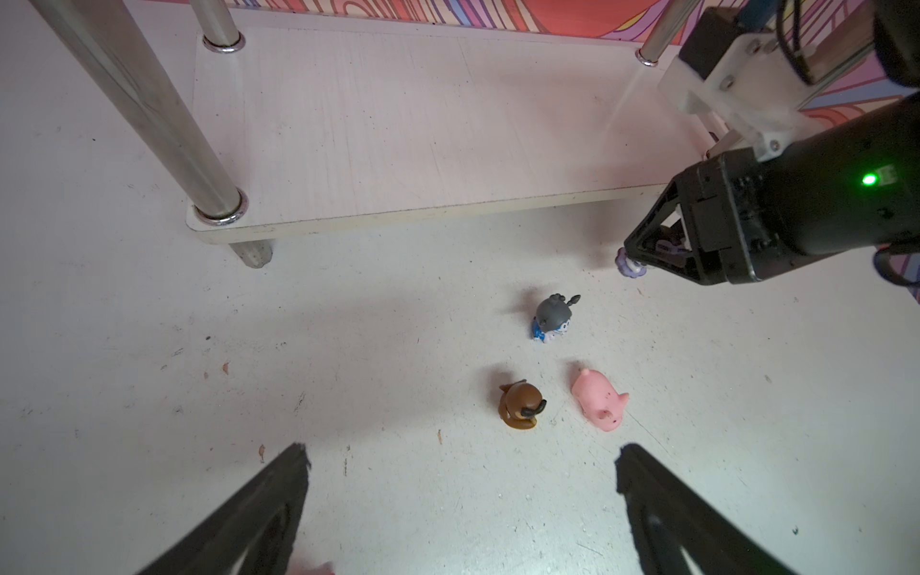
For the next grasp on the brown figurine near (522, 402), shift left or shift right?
right
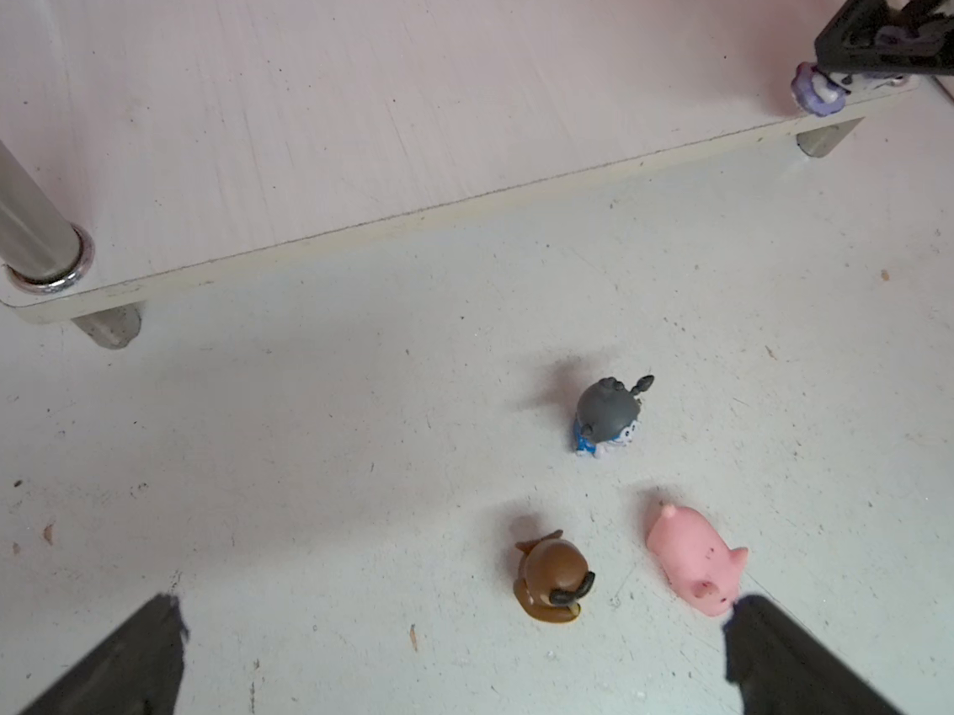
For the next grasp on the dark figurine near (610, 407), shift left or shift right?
right
